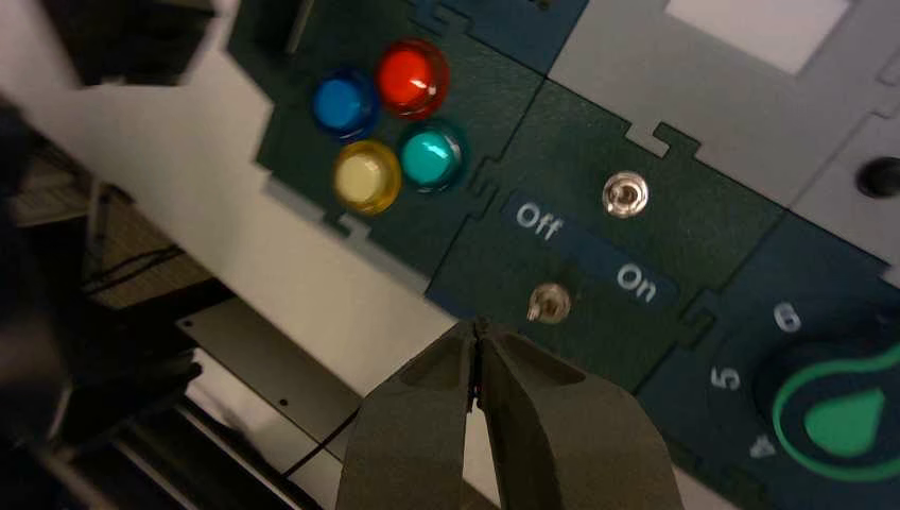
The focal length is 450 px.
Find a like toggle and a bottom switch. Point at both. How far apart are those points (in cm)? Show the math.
Like toggle: at (625, 194), depth ≈ 17.0 cm
Bottom switch: at (548, 305), depth ≈ 19.0 cm
Offset across the image ≈ 5.1 cm
Depth offset = 19.0 - 17.0 = 2.0 cm
Total distance = sqrt(offset across the image^2 + depth offset^2) = sqrt(5.1^2 + 2.0^2) = 5.5 cm
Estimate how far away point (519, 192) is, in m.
0.18
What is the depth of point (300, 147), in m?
0.21
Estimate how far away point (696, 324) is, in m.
0.17
